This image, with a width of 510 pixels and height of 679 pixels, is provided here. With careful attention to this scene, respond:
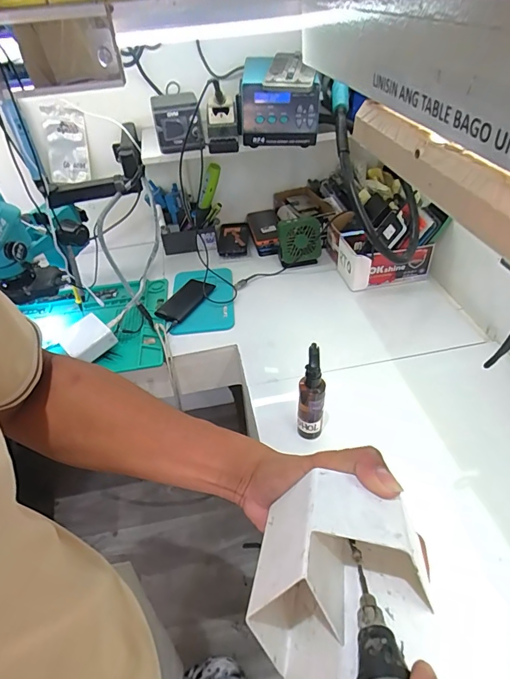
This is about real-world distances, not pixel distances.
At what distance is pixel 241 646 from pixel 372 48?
1311 mm

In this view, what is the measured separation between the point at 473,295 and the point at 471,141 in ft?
2.423

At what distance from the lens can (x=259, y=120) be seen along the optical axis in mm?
741

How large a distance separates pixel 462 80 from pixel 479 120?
0.212 feet

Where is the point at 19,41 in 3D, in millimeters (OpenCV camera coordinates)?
(-525, -667, 903)

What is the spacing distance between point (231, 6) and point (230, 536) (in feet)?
4.288

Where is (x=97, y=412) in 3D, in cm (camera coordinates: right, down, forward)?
(-14.0, 6.5, 36.0)

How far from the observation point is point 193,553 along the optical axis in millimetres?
1265

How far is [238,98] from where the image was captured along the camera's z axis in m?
0.738

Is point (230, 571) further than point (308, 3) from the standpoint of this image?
Yes

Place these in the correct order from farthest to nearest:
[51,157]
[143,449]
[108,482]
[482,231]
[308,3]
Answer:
[108,482]
[51,157]
[308,3]
[143,449]
[482,231]

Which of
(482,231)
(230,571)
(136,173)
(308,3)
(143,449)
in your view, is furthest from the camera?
(230,571)

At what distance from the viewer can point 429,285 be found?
34.88 inches

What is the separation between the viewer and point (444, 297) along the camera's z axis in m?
0.862

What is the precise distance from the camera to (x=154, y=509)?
4.508 feet

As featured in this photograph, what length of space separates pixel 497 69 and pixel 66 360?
420 millimetres

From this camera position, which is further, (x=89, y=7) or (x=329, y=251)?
(x=329, y=251)

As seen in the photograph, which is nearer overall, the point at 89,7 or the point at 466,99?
the point at 466,99

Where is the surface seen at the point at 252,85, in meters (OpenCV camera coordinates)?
(-0.004, -0.438, 0.696)

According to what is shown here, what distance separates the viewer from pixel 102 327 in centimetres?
76.9

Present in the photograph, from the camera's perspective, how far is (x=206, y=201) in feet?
3.254

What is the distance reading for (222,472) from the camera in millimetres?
344

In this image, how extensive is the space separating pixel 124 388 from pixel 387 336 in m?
0.593
